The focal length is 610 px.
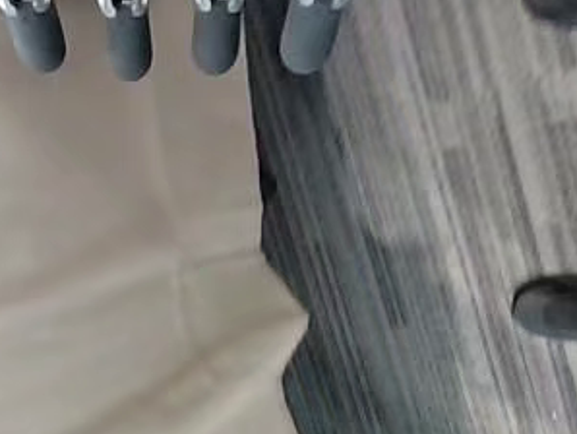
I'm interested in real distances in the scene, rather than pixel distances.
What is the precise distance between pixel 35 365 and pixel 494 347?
0.528 meters

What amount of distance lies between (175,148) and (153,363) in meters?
0.187

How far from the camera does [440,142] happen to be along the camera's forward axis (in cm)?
70.9

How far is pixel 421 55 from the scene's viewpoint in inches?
27.04

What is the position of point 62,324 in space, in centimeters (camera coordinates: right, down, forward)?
(-16.0, 7.9, 42.2)

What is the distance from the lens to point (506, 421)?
78.0 cm

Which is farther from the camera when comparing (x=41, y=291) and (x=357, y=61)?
(x=357, y=61)

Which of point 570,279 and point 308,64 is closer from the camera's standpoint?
point 308,64

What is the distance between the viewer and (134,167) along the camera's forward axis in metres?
0.491

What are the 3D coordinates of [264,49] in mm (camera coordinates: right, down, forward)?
(-29, -207, 756)

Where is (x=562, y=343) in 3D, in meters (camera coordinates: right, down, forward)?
(0.271, 0.127, 0.729)

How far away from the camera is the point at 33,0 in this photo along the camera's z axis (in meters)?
0.132

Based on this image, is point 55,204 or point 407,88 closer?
point 55,204

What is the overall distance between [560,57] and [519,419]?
15.52 inches

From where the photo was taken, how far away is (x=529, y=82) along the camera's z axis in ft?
2.163

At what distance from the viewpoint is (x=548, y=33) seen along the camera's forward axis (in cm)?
63.9

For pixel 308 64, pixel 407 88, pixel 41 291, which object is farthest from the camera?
pixel 407 88

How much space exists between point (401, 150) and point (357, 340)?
0.251 m

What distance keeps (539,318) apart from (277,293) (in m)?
0.263

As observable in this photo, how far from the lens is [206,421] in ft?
1.751

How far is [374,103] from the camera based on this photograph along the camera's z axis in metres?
0.723

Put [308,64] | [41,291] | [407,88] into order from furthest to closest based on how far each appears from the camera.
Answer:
[407,88]
[41,291]
[308,64]

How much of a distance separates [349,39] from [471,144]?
17.0 cm
